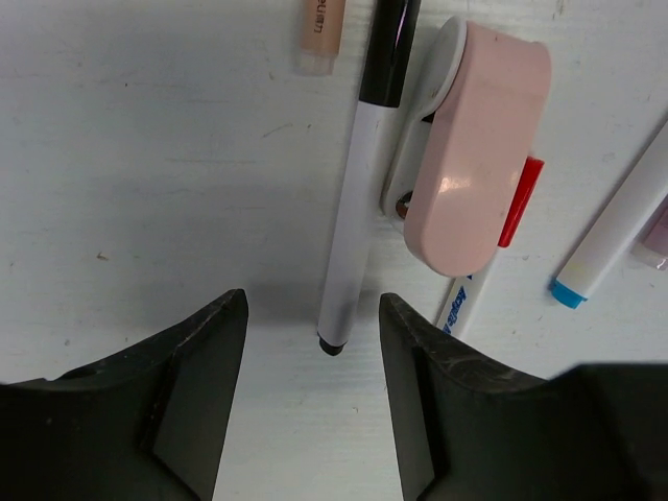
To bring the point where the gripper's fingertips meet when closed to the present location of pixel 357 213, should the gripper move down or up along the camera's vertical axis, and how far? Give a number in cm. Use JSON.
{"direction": "up", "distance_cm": 3.1}

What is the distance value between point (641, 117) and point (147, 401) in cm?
16.6

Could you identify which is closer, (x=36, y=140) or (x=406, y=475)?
(x=406, y=475)

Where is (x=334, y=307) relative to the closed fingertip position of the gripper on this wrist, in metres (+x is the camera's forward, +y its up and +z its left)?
(0.009, -0.004, -0.009)

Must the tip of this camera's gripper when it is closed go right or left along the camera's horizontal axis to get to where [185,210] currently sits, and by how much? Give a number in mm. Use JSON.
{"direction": "left", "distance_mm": 43}

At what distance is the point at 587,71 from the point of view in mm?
128

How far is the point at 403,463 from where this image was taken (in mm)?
106

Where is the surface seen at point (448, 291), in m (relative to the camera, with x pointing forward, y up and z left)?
(0.160, -0.015, -0.048)

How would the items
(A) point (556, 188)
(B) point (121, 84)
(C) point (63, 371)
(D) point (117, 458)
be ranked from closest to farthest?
1. (D) point (117, 458)
2. (B) point (121, 84)
3. (A) point (556, 188)
4. (C) point (63, 371)

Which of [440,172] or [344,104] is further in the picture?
[344,104]

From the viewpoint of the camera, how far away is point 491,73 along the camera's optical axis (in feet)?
0.320

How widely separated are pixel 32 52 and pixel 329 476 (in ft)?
0.688

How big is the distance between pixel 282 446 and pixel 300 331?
0.067 metres

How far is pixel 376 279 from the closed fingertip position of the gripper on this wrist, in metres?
0.027

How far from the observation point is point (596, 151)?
0.139m

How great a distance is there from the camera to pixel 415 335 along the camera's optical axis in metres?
0.100

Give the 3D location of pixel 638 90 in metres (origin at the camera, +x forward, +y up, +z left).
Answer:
(0.131, 0.053, -0.101)

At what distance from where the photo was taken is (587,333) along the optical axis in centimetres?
17.3

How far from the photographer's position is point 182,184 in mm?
137

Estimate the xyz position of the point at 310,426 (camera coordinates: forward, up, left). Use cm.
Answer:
(18.8, -7.9, 0.7)

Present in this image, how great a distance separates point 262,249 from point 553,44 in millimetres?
115

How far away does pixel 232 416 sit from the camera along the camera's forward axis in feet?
0.603

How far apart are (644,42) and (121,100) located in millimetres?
162

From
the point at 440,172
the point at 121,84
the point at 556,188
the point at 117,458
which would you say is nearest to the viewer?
the point at 117,458

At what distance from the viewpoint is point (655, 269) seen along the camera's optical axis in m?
0.161

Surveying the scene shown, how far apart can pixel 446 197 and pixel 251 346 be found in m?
0.102
